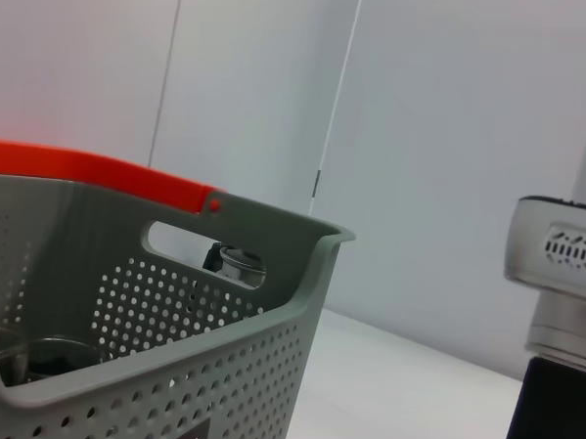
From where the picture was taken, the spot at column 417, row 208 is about 34.7 in away.
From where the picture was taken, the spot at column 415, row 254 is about 34.9 in away.
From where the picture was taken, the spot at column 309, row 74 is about 32.8 in away.
